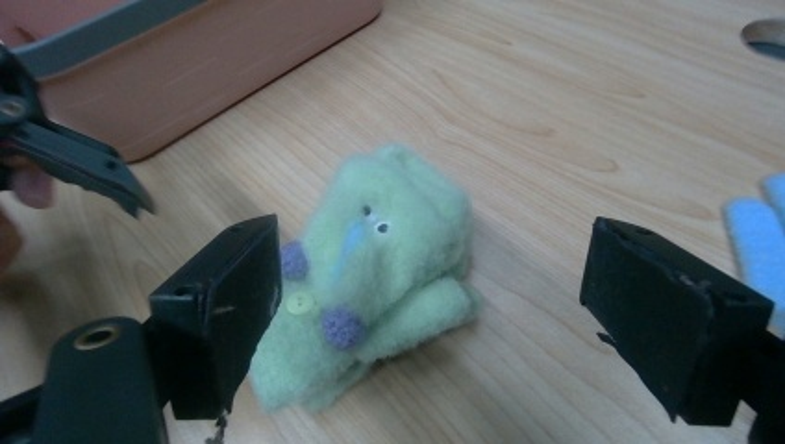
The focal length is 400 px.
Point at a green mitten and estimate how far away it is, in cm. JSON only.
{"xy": [376, 258], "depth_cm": 16.2}
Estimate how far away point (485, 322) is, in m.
0.183
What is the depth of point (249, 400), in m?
0.176
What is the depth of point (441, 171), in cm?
23.5
